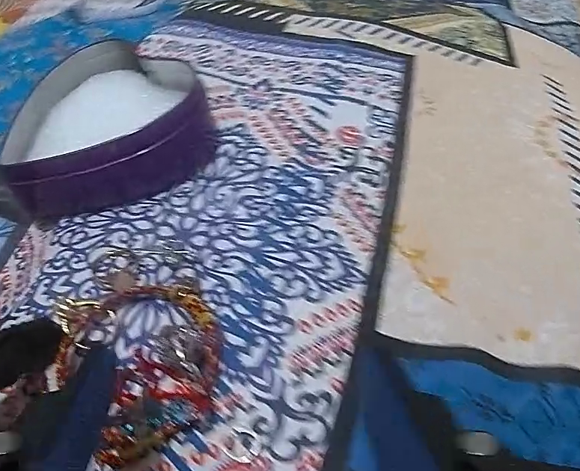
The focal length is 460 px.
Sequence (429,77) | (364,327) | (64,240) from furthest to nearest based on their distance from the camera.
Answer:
(429,77), (64,240), (364,327)

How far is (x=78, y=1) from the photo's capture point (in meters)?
0.44

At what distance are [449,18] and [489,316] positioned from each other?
0.805 ft

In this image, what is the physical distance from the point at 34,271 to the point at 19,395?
0.196 ft

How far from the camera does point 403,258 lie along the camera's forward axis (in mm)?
178

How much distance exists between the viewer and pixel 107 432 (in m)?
0.13

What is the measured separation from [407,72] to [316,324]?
0.18 metres

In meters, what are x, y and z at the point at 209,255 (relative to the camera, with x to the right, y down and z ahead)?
(-0.031, 0.008, 0.175)

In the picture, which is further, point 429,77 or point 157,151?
point 429,77

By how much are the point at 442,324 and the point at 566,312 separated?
57 mm

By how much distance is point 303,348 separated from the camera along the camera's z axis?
147 mm

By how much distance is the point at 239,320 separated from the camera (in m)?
0.15

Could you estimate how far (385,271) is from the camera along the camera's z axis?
0.569 ft

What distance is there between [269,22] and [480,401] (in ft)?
0.85

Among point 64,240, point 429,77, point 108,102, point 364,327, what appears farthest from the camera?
point 429,77

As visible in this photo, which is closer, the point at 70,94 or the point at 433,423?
the point at 433,423

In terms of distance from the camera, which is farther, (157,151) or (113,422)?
(157,151)

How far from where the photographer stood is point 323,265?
17.2 cm

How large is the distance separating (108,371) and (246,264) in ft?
0.25

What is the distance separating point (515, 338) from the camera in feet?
0.51

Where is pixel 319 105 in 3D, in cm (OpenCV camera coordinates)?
(1.6, -6.8, 23.7)

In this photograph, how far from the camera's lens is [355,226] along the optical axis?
0.615ft

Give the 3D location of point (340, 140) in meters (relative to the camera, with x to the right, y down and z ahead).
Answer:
(0.025, -0.046, 0.223)
